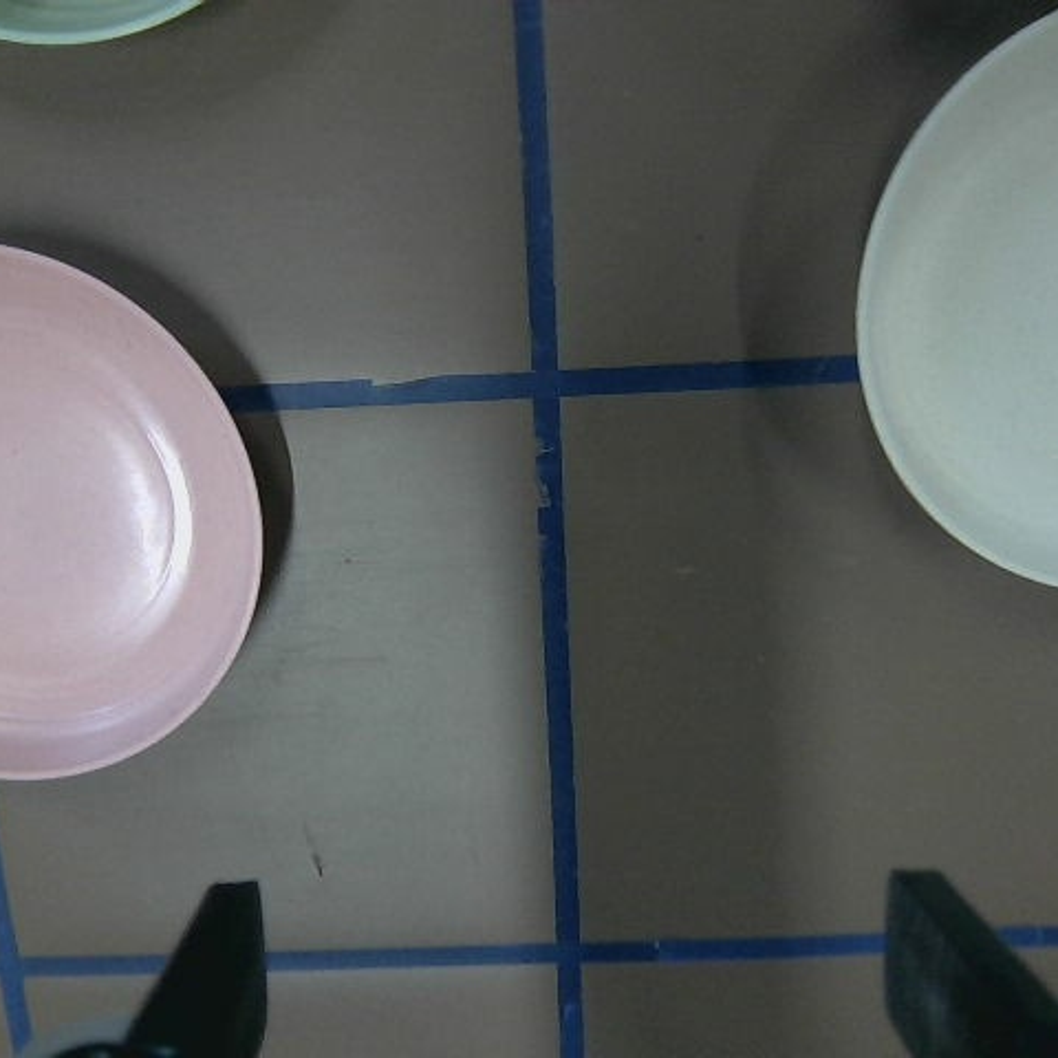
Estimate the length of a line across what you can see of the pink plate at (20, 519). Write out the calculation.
True size: about 20.4 cm
Edge pixels: (19, 252), (19, 776)
Size in the image = 776 - 252 = 524 px
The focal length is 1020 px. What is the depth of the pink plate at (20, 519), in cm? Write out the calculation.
Distance = focal length * true size / size in the image = 1020 * 20.4 / 524 = 39.7 cm
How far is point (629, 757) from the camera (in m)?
0.42
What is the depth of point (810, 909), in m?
0.43
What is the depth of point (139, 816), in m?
0.43
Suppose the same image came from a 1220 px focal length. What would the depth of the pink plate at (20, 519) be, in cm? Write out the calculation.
Distance = focal length * true size / size in the image = 1220 * 20.4 / 524 = 47.5 cm
